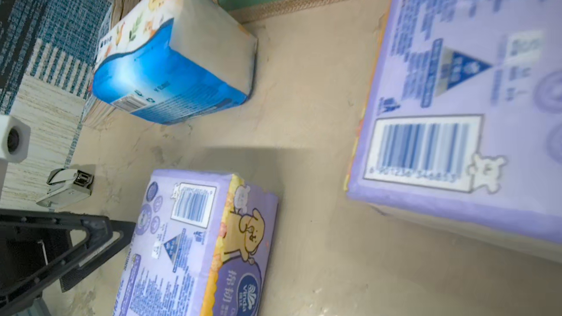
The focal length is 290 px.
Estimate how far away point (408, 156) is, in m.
0.11
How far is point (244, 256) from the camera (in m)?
0.18
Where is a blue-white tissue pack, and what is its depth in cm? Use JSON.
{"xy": [175, 56], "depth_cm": 20.6}
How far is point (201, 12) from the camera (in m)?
0.22
